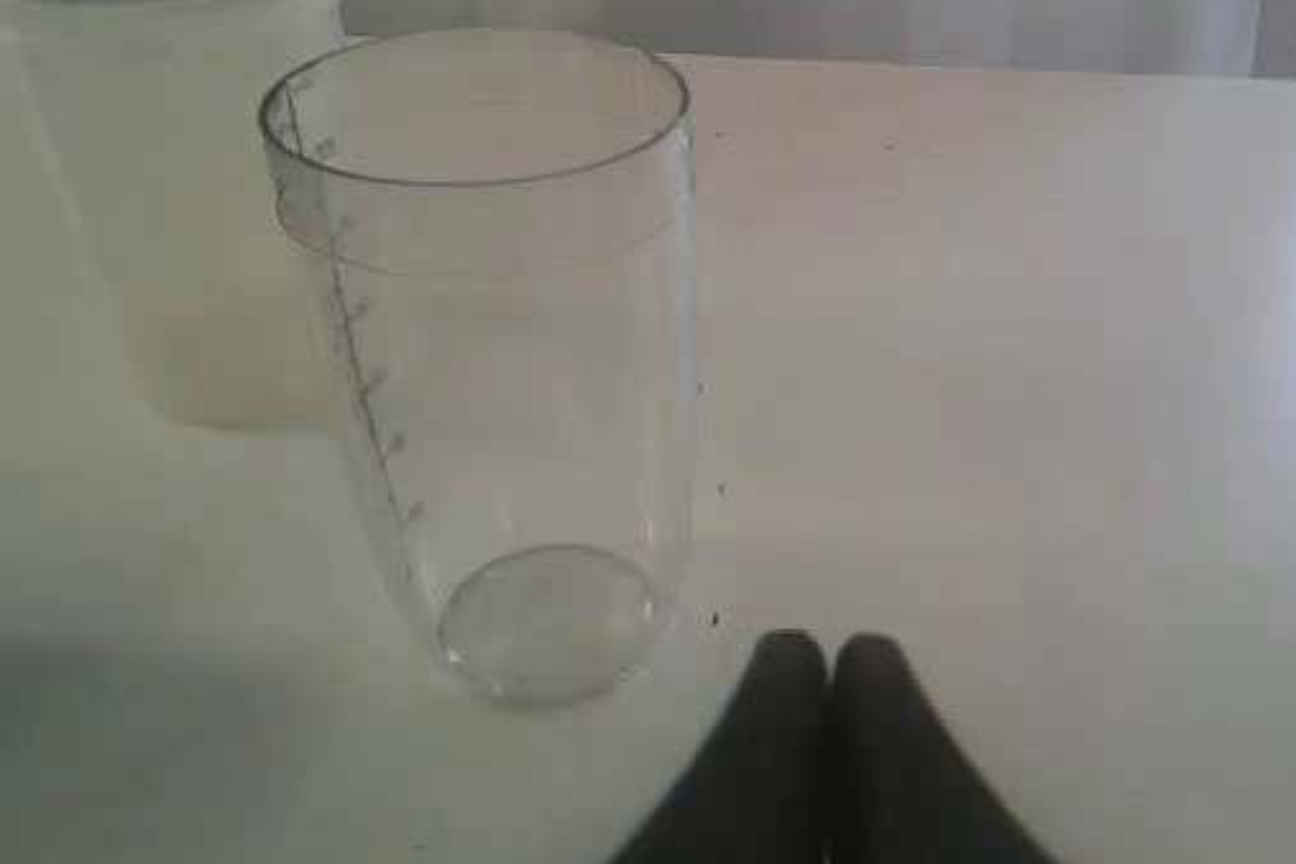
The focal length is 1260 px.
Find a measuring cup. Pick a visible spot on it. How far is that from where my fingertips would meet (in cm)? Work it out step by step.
Where the fingertips would meet: at (831, 783), depth: about 12.0 cm
Measuring cup: at (502, 354), depth: about 26.2 cm
Forward = object depth - fingertip depth = 26.2 - 12.0 = 14.2 cm
Right of the fingertips: about -6.6 cm
Down from the fingertips: about -4.9 cm
Distance = sqrt(forward^2 + right^2 + down^2) = sqrt(14.2^2 + (-6.6)^2 + (-4.9)^2) = 16.4 cm
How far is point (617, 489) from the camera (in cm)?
29.5
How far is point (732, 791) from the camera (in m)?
0.087
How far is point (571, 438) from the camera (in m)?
0.281
